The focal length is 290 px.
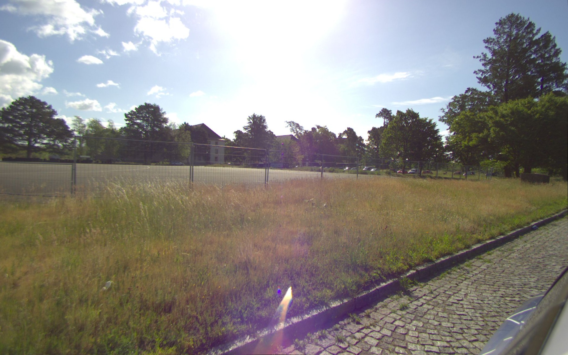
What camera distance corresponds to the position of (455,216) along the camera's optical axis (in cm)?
719

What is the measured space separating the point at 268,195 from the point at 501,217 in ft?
22.3

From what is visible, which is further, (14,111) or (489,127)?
(14,111)

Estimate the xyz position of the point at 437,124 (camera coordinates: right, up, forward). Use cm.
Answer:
(2569, 777, 4807)

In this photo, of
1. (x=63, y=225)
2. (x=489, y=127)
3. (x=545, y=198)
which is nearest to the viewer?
(x=63, y=225)

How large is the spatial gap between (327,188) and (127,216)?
5.60 m

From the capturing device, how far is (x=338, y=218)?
6.61 metres

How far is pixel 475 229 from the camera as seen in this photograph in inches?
258

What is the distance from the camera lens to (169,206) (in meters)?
5.64

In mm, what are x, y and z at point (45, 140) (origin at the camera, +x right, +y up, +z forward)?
(-60860, 8320, 76200)

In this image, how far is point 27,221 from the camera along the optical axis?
5077 millimetres

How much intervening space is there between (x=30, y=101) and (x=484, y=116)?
333 feet

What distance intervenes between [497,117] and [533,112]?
3.80 m

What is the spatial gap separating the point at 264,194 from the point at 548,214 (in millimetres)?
9824

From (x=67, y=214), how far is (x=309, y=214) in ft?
15.0

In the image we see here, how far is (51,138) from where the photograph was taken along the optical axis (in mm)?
77293

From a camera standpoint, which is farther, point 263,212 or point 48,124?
point 48,124

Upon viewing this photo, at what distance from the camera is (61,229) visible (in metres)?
4.74

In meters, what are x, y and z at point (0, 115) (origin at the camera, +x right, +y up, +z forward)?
(-68.80, 13.79, 72.32)

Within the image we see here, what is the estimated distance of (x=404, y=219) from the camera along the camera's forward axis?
648 cm

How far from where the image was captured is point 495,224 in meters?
7.50

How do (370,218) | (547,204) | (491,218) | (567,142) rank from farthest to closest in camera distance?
(567,142) > (547,204) > (491,218) > (370,218)
